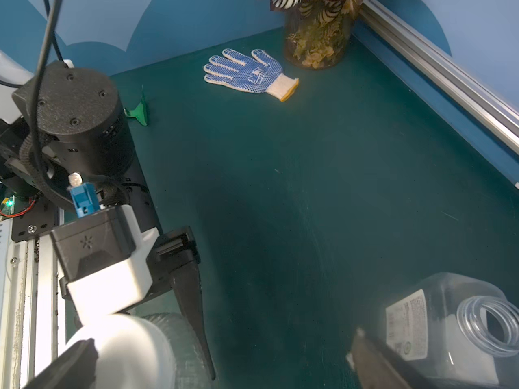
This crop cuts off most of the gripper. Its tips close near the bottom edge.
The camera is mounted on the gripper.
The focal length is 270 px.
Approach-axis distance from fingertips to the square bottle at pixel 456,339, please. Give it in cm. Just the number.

9.0

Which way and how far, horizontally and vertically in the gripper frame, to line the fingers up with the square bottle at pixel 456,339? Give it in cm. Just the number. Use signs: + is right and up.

(18.2, -10.4)

